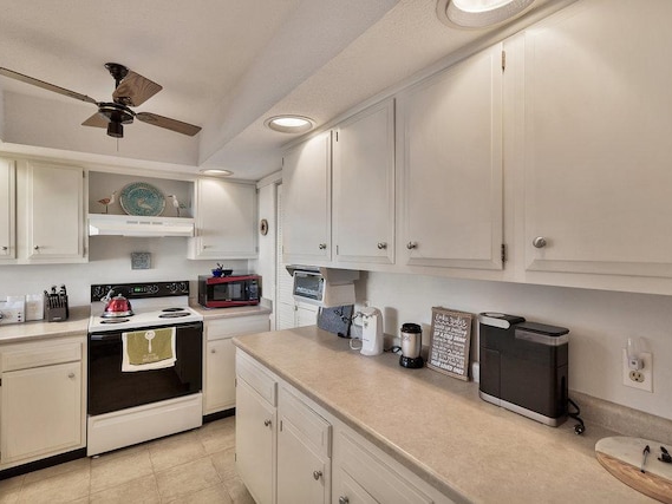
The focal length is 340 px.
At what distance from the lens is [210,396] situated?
2976mm

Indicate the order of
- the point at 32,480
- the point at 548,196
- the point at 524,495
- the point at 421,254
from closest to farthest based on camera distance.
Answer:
the point at 524,495 < the point at 548,196 < the point at 421,254 < the point at 32,480

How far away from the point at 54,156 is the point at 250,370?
2.27 meters

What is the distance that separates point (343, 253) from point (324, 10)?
1.09 m

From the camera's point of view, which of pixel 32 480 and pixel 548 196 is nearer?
pixel 548 196

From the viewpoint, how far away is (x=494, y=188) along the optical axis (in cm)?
116

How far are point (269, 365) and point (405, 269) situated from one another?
0.87 m

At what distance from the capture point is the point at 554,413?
1.15 m

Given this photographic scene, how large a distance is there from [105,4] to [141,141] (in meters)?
1.36

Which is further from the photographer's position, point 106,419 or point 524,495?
point 106,419

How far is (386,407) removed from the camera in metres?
1.27

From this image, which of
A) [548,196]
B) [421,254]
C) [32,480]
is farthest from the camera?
[32,480]

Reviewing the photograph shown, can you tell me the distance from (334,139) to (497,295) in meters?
1.15

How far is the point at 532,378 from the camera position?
1.20 m

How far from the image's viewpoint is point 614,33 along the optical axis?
2.91 ft

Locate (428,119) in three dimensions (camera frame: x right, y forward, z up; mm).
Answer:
(368, 1375, 531)

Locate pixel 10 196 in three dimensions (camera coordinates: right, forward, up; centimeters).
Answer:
(-243, 247, 41)

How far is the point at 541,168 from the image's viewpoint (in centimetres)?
104

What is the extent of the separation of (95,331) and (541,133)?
2.94m

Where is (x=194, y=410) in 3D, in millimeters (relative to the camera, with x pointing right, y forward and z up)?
(-1210, 2870, -1349)

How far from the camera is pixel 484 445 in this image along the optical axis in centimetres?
104

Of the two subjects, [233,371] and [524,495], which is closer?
[524,495]

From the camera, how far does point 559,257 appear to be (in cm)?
100
